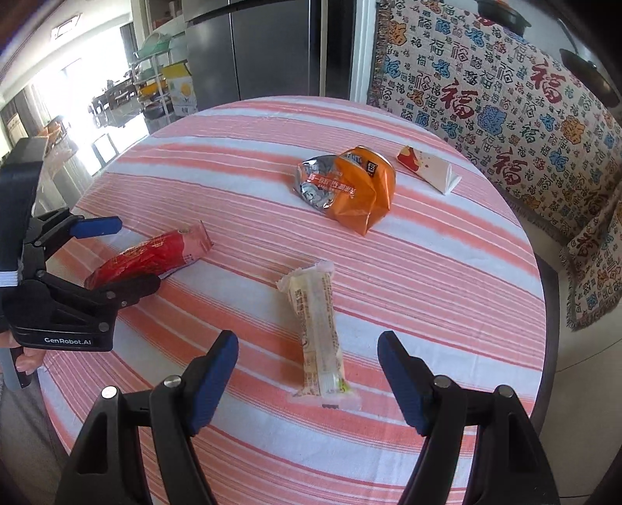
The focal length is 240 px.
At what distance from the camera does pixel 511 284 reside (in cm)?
16.4

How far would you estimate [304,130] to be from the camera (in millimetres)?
282

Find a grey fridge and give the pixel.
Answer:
[268, 46]

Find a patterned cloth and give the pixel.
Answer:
(505, 89)

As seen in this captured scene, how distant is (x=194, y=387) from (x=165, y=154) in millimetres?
322

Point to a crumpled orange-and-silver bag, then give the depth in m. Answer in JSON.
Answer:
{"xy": [345, 190], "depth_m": 0.178}

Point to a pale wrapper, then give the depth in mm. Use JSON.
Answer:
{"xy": [317, 330], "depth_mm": 124}

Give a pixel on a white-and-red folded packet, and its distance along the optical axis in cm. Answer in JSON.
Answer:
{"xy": [429, 173], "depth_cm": 21.2}

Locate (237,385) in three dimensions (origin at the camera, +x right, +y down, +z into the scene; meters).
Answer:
(-0.042, 0.071, 0.127)

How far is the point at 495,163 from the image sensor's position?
20.05 inches

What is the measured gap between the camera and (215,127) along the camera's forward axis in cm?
29.7

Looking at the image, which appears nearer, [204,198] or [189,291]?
[189,291]

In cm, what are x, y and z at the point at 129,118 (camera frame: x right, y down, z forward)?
(-279.3, -235.1, 241.7)

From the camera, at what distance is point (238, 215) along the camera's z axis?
0.20 metres

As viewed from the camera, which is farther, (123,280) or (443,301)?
(443,301)

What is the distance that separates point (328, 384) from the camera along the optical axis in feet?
0.36

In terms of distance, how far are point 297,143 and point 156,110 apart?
1858 millimetres

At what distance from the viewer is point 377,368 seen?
0.13 metres

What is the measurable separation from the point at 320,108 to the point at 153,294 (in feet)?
1.19

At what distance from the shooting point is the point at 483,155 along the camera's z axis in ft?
1.72

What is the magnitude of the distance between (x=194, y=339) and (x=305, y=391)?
0.264 ft

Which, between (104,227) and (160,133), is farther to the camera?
(160,133)

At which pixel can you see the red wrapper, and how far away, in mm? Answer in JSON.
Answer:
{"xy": [152, 256], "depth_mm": 148}
